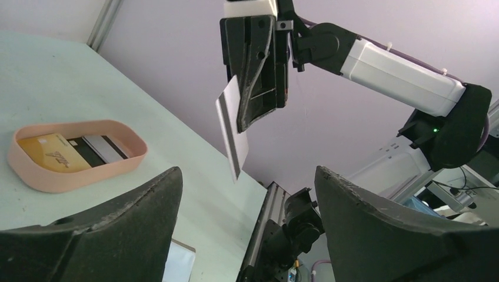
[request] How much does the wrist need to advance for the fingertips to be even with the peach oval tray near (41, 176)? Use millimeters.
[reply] 84 mm forward.
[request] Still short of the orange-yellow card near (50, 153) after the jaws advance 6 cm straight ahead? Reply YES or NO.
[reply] YES
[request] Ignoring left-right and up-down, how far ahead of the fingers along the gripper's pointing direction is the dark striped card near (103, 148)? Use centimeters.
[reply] I'd say 18.8 cm.
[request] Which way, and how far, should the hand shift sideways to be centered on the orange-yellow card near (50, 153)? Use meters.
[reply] Just about 0.276 m to the left.
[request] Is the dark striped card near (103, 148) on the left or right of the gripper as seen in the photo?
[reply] I'd say left.
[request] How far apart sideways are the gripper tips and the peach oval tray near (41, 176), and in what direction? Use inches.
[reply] I'd say 10.1 in to the left.
